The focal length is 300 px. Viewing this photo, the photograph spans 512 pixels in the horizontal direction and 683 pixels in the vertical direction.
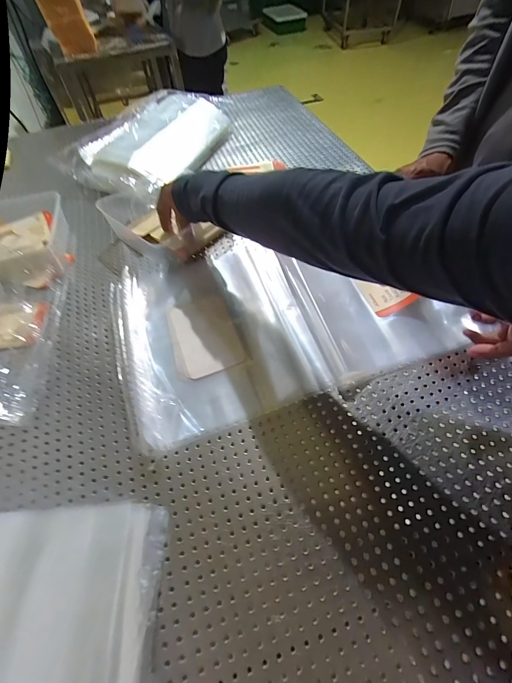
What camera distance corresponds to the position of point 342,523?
13.15 inches

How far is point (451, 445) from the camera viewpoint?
0.368 meters

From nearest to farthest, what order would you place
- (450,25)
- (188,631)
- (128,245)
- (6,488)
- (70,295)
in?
(188,631) < (6,488) < (70,295) < (128,245) < (450,25)

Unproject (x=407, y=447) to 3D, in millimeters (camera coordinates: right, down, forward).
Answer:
(185, 129, 370)

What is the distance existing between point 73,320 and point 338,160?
2.170 ft

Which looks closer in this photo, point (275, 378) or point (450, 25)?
point (275, 378)

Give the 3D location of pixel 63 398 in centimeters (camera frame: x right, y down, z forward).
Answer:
(-26.6, 7.8, 41.8)

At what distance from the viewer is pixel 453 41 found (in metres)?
1.481

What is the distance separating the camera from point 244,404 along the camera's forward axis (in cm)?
41.0

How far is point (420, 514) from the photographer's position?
1.094 feet

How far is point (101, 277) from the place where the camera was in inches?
21.14

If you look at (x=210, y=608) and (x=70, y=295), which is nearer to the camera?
(x=210, y=608)

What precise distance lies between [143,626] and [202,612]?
0.180 ft

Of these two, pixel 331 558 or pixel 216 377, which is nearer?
pixel 331 558

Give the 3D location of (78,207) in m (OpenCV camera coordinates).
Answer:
(-0.385, -0.289, 0.652)

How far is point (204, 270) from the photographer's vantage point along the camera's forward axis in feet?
1.746

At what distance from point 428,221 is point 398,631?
361mm

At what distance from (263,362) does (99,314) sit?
0.928 ft

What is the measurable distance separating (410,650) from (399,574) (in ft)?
0.180

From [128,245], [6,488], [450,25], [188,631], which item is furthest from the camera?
[450,25]

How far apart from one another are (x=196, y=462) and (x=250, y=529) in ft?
0.318

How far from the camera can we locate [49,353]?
1.477 feet

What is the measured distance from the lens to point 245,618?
0.296 m
